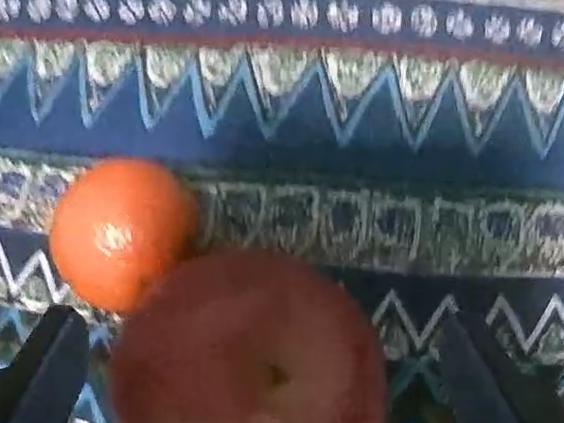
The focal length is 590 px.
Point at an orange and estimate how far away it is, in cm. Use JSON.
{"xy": [125, 225], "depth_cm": 16.0}
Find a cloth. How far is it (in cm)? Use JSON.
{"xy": [561, 79], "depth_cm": 19.6}
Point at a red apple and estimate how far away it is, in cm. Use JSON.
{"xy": [246, 375], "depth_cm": 12.5}
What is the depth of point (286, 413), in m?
0.12
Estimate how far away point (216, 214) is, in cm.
20.1
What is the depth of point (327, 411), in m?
0.12
